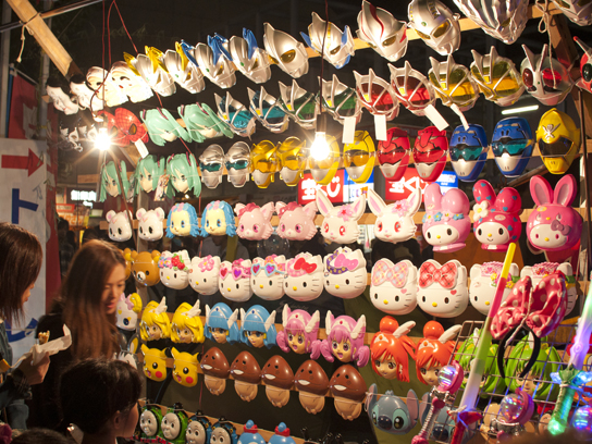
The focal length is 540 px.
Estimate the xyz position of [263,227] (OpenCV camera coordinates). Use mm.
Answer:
(-169, 31, 2836)

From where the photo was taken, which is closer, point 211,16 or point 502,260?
point 502,260

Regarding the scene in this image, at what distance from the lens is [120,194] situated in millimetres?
3478

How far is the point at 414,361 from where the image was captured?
2.41 metres

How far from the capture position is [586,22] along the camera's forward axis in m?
1.94

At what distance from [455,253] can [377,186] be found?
482 millimetres

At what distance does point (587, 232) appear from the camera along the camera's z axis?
204 cm

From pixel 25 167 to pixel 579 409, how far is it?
12.0ft

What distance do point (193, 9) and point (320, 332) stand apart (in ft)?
9.54

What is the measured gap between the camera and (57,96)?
12.1 ft

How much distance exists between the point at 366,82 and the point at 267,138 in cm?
75

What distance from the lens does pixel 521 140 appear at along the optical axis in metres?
2.19

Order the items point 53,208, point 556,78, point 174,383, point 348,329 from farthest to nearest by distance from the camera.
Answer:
point 53,208
point 174,383
point 348,329
point 556,78

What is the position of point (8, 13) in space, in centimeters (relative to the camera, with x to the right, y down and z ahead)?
(-212, -154, 396)

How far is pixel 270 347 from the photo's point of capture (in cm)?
283

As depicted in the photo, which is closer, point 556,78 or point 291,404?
point 556,78

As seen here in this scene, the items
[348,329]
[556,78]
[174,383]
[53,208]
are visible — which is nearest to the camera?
[556,78]

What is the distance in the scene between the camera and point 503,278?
5.00ft

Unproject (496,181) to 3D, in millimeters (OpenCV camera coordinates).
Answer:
(855, -174, 2307)

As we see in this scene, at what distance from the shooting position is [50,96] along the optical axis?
3.73 metres

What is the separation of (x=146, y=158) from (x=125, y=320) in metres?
1.02

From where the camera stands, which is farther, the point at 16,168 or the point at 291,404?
the point at 16,168

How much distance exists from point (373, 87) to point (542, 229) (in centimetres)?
93
